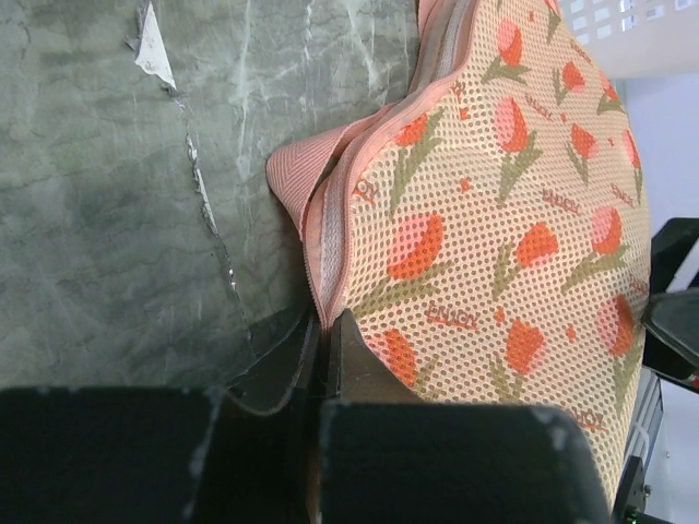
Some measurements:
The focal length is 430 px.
Quick one: the spot at (612, 94) nearer the lens than the spot at (116, 132)? True or false?
False

depth from camera for the spot at (287, 366)
(in centimeters) A rough figure will do. Just the number.
9

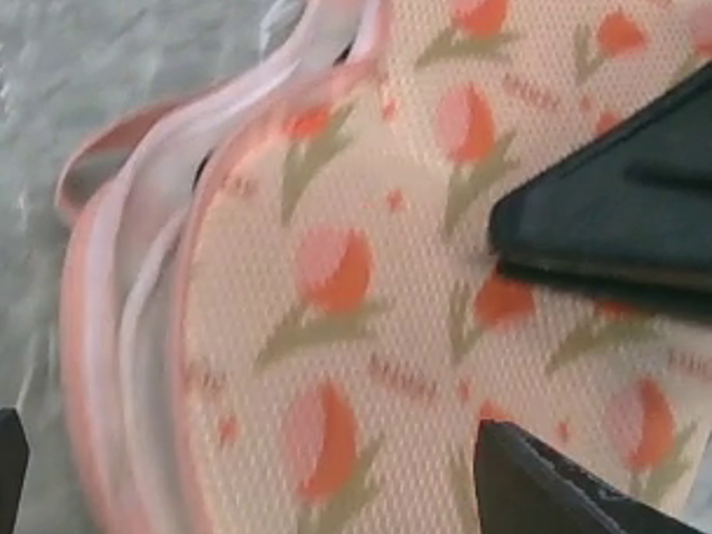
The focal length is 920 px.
Quick one: the spot at (19, 129) nearer the lens than the spot at (710, 218)? True or false?
False

depth from camera for the spot at (289, 153)
(in centimeters) A rough figure will do. Just the number.
24

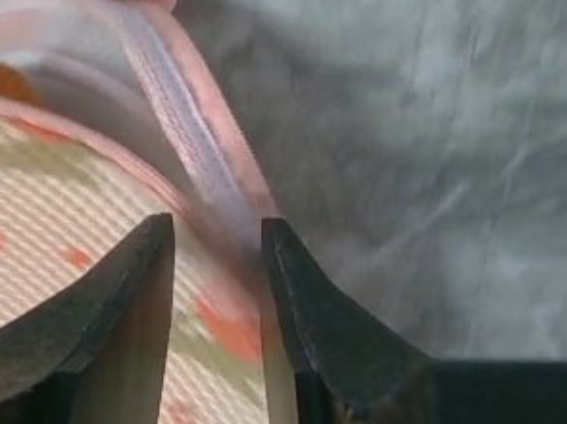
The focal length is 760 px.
Quick one: the spot at (473, 294) nearer the lens than the spot at (183, 261)? True or false?
False

depth from camera for the spot at (243, 275)
(in centimeters) A rough figure will do. Just the number.
15

